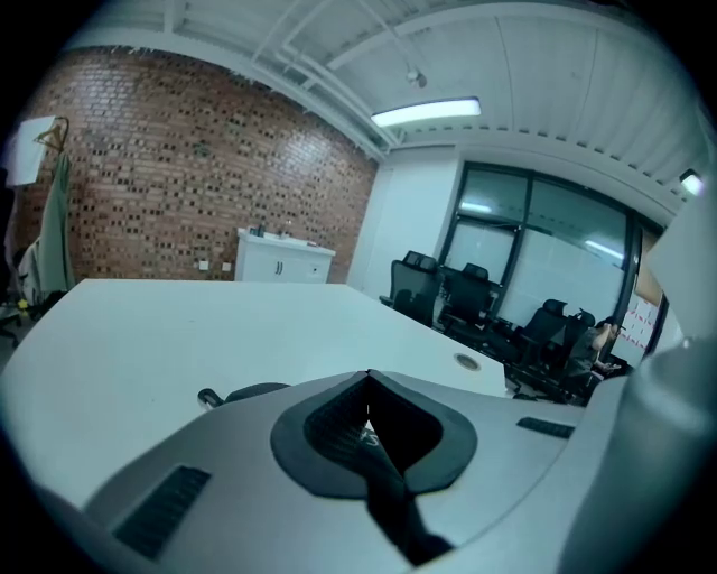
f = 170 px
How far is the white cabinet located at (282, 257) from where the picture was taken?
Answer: About 156 cm.
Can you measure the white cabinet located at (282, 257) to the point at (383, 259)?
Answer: About 150 cm.
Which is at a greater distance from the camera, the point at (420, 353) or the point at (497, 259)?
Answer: The point at (497, 259).
